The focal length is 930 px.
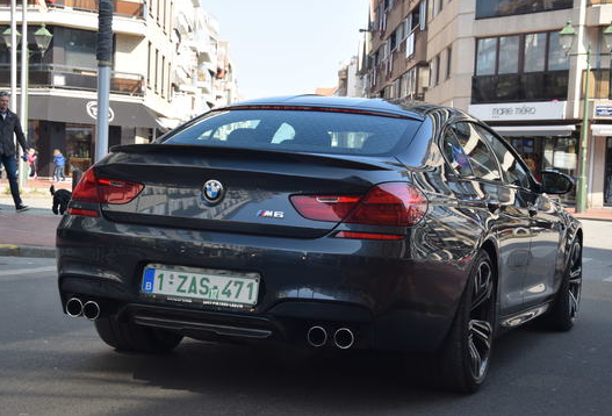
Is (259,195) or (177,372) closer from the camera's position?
(259,195)

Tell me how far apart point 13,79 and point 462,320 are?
2771 cm

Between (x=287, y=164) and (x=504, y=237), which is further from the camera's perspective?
(x=504, y=237)

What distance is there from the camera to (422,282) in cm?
406

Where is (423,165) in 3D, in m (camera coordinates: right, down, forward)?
(0.56, -0.20, 4.45)

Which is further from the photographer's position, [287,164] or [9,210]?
[9,210]

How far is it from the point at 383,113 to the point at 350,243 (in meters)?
1.26

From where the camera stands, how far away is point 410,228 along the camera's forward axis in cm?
402

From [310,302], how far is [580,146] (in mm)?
31711

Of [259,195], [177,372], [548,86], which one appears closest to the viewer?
[259,195]

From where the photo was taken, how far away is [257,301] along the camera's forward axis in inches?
158

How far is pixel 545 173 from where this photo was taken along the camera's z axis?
648 cm

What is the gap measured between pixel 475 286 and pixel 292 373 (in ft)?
3.54

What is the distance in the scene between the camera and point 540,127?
34986 mm

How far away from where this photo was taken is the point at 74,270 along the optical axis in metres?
4.36

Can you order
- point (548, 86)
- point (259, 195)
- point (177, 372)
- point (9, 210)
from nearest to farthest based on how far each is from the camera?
point (259, 195), point (177, 372), point (9, 210), point (548, 86)

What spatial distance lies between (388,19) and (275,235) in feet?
201

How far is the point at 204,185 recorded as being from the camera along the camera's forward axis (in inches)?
164

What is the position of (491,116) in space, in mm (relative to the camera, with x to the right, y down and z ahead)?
(7377, -3619, 36901)

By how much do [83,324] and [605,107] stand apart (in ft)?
100

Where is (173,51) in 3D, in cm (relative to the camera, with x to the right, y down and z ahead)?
(-863, -1018, 6069)

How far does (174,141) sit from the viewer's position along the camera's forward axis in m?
5.00

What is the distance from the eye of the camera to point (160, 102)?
5409 cm
